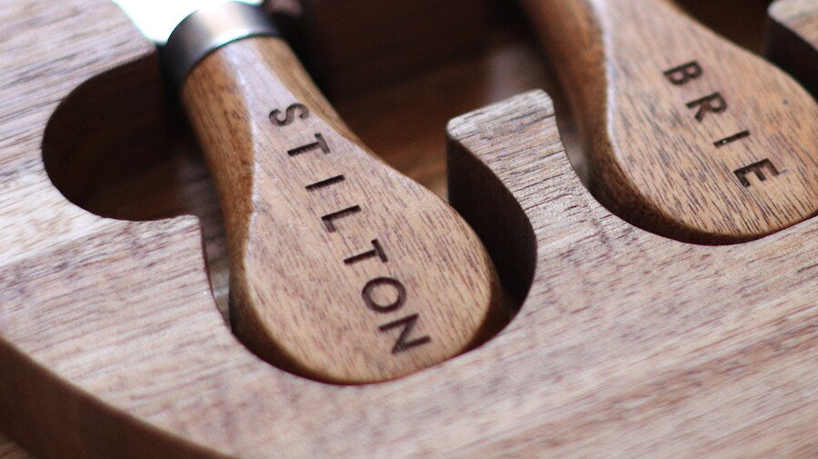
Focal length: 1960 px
From the cheese knife at (267,119), how far is the metal ferrule at (210,34)? Report lengths in cm.
=> ~1.6 centimeters
Estimate the physical length of the metal ferrule at (210,34) from the picture. Report lengths in cm.
=> ~1.4 centimeters
what depth is the cheese knife at (267,119) at
Report lengths in cm.
=> ~23.5 centimeters
